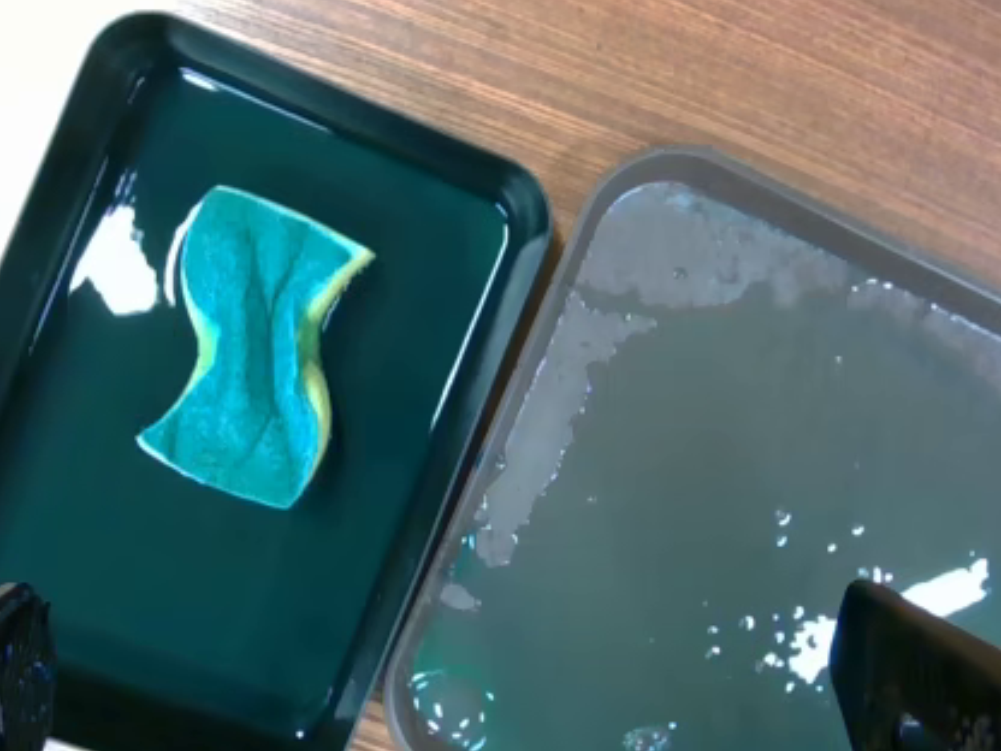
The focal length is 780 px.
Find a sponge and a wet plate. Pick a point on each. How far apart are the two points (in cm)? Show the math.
Sponge: at (263, 265), depth ≈ 30.2 cm
Wet plate: at (797, 420), depth ≈ 36.1 cm
Difference in the image plane ≈ 24.3 cm
Depth difference = 36.1 − 30.2 = 5.9 cm
Total distance = √(difference in the image plane² + depth difference²) = √(24.3² + 5.9²) = 25.0 cm
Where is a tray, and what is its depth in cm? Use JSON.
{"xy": [227, 598], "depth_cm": 33.2}
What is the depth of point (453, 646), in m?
0.344
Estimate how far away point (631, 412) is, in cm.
35.2
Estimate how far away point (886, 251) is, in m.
0.358
